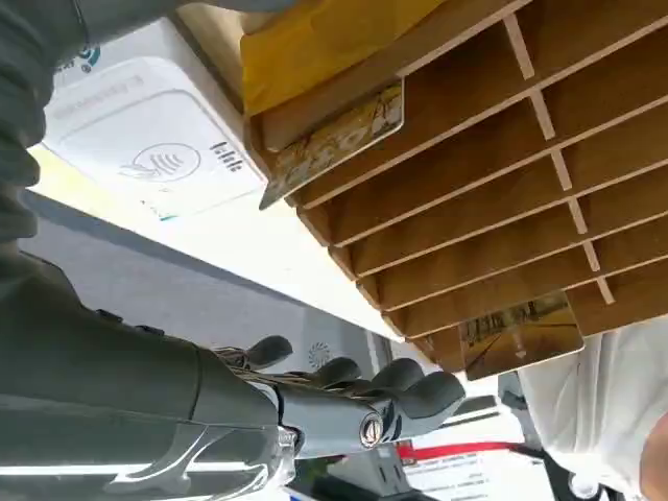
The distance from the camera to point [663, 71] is 14.7cm.
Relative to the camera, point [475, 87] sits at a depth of 15.8cm.
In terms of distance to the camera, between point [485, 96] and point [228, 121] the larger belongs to point [228, 121].
